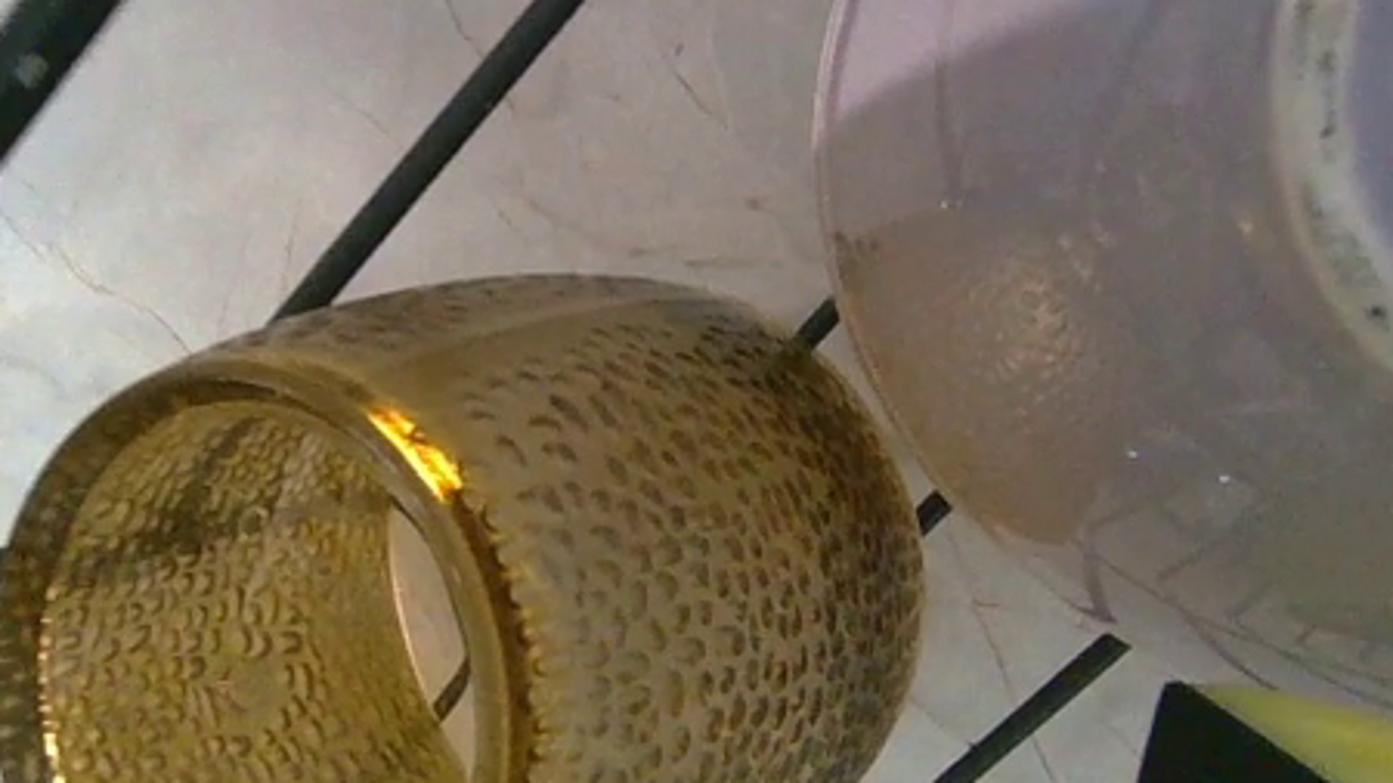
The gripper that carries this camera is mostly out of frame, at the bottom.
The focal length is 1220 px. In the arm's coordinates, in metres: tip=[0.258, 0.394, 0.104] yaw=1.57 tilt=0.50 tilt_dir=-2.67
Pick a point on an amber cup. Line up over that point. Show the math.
Amber cup: at (478, 663)
Going straight down, the gripper lands at: (543, 754)
Offset right in the picture ~ -0.001 m
Offset up in the picture ~ 0.011 m
Picture right, in the arm's axes = (cos(yaw), sin(yaw)) = (cos(1.57), sin(1.57)) = (0.001, 1.000)
Picture up, in the arm's axes = (-sin(yaw), cos(yaw)) = (-1.000, 0.001)
Move = offset right * picture right + offset up * picture up = -0.001 * (0.001, 1.000) + 0.011 * (-1.000, 0.001) = (-0.011, -0.001) m
Target = tip + move = (0.258, 0.394) + (-0.011, -0.001) = (0.247, 0.393) m
Length of the move = sqrt((-0.011)**2 + (-0.001)**2) = 0.011 m
Lined up before moving (within 0.02 m)? 0.011 < 0.02, so yes
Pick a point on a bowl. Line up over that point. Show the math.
Bowl: at (1221, 168)
Going straight down, the gripper lands at: (543, 754)
Offset right in the picture ~ 0.046 m
Offset up in the picture ~ 0.042 m
Picture right, in the arm's axes = (cos(yaw), sin(yaw)) = (cos(1.57), sin(1.57)) = (0.001, 1.000)
Picture up, in the arm's axes = (-sin(yaw), cos(yaw)) = (-1.000, 0.001)
Move = offset right * picture right + offset up * picture up = 0.046 * (0.001, 1.000) + 0.042 * (-1.000, 0.001) = (-0.042, 0.046) m
Target = tip + move = (0.258, 0.394) + (-0.042, 0.046) = (0.216, 0.440) m
Length of the move = sqrt((-0.042)**2 + 0.046**2) = 0.062 m
Lined up before moving (within 0.02 m)? 0.062 >= 0.02, so no
